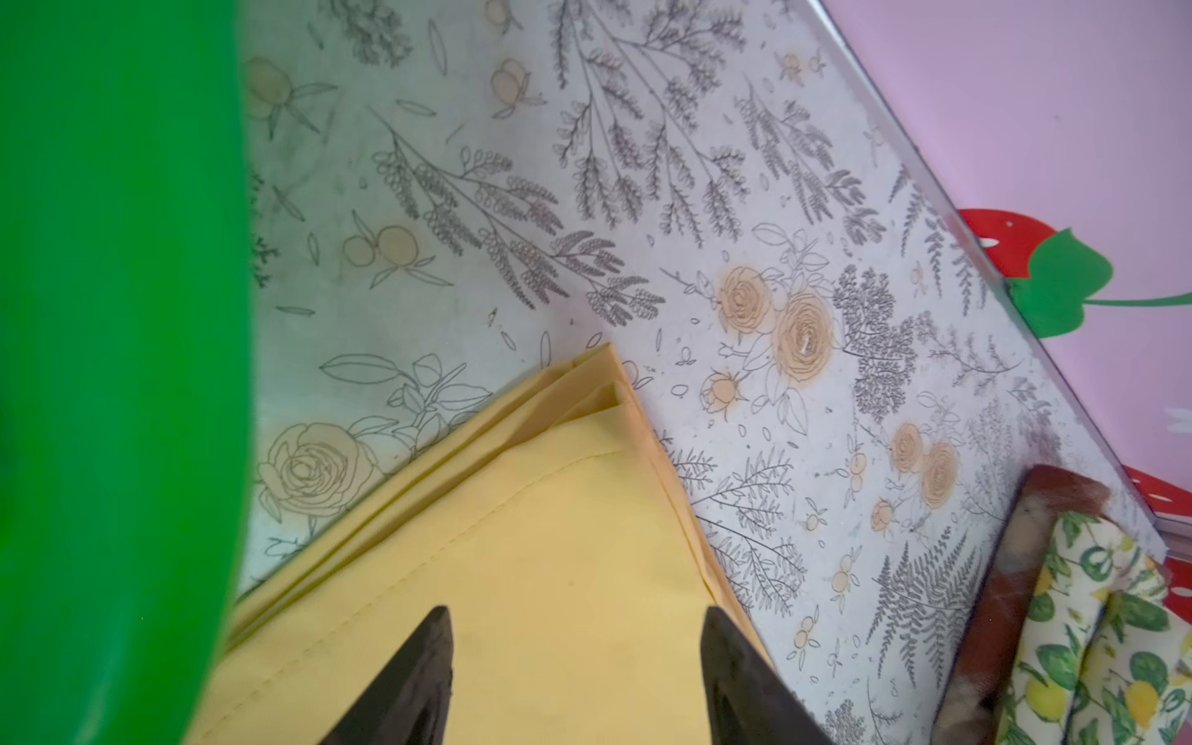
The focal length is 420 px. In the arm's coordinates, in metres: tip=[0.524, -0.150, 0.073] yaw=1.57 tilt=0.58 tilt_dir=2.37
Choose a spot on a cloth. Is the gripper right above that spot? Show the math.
Cloth: at (536, 529)
Spot straight below the gripper: (505, 534)
Gap right in the image ≈ 0.012 m
Gap up in the image ≈ 0.000 m
Image right, in the arm's axes = (cos(yaw), sin(yaw)) = (cos(1.57), sin(1.57)) = (0.001, 1.000)
Image up, in the arm's axes = (-sin(yaw), cos(yaw)) = (-1.000, 0.001)
Move = gap right * image right + gap up * image up = 0.012 * (0.001, 1.000) + 0.000 * (-1.000, 0.001) = (0.000, 0.012) m
Target = tip + move = (0.524, -0.150) + (0.000, 0.012) = (0.524, -0.138) m
Distance to move = sqrt(0.000^2 + 0.012^2) = 0.012 m
Lined up (within 0.02 m)? 0.012 < 0.02, so yes
